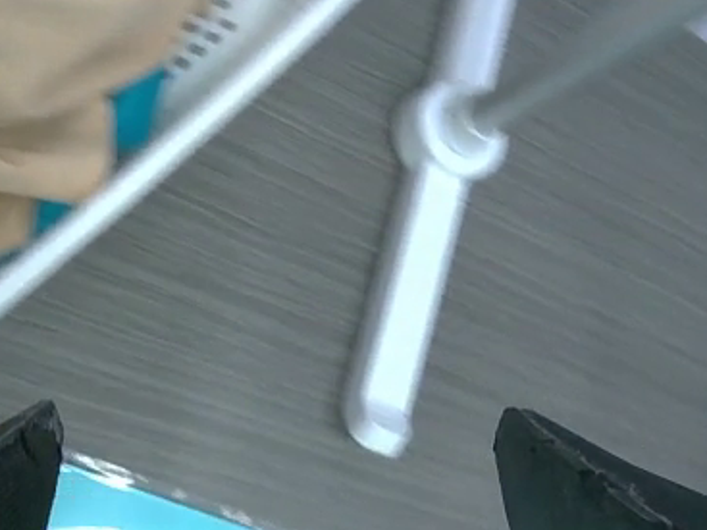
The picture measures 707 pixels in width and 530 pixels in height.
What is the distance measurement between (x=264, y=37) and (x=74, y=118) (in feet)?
0.458

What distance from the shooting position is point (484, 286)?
1.509 feet

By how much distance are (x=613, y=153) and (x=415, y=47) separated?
16.1 centimetres

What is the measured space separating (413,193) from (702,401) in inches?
10.24

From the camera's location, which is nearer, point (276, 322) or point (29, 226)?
point (29, 226)

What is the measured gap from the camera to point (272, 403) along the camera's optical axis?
1.263ft

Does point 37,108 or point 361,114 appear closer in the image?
point 37,108

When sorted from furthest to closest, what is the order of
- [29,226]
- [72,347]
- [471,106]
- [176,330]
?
[471,106] → [176,330] → [72,347] → [29,226]

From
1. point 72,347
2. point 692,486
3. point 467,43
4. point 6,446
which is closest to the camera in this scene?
point 6,446

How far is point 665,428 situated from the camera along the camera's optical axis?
502 mm

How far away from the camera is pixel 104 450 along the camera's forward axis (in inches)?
13.53

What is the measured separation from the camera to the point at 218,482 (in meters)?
0.364

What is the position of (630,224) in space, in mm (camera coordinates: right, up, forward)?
(186, 26, 525)

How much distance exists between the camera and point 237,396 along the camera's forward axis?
378 mm

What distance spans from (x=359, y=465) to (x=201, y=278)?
0.426 ft

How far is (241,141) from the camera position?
40.8 centimetres

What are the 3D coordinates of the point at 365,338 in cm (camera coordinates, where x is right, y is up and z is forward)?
(0.6, -4.0, 40.6)

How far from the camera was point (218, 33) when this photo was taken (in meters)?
0.399

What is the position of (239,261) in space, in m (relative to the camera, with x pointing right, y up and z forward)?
(-0.060, 0.002, 0.394)

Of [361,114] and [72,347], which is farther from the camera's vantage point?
[361,114]

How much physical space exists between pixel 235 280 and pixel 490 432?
0.572ft

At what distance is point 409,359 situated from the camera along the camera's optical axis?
0.403 m
